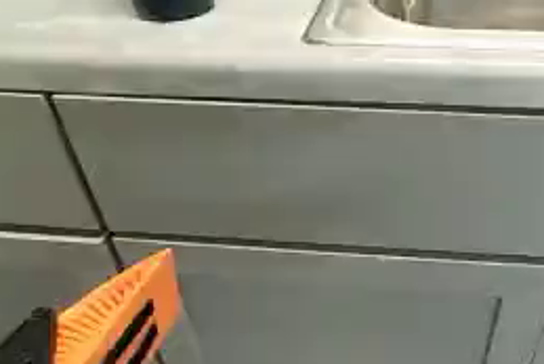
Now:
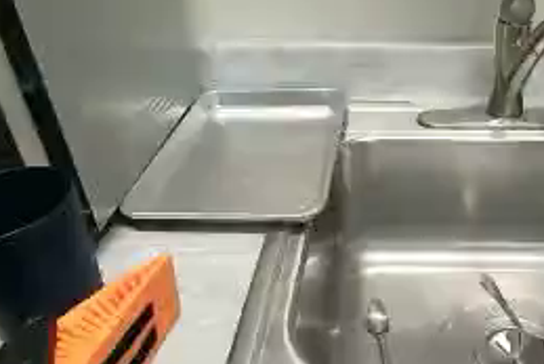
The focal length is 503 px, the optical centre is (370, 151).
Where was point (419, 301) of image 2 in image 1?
hidden
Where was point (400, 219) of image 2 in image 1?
[458, 19]
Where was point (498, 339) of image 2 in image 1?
out of view
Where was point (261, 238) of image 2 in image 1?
out of view
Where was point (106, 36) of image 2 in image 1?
out of view
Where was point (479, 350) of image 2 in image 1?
hidden
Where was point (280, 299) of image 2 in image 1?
out of view
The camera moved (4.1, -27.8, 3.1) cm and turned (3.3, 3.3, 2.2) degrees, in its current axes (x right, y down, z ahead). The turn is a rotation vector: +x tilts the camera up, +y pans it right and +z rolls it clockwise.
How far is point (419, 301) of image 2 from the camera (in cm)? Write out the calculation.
Same point in image 1: hidden, so can't triangulate
Depth by eye ≈ 74.5 cm
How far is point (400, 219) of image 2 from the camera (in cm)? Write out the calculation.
Same point in image 1: (458, 19)
Lens distortion: small
Without the rotation = (458, 19) rotated by (-3.3, -3.3, -2.2) degrees = (423, 48)
Disparity in y = 48 - 219 = -171 px
Pixels from centre = 48 - 151 = -103 px
Depth = (focal length * move down - pixels from centre * move ahead) / disparity = (503 * (-27.8) - (-103) * 3.1) / (-171) = (-13983.4 - (-319.3)) / (-171) = -13664.1 / (-171) = 79.9 cm
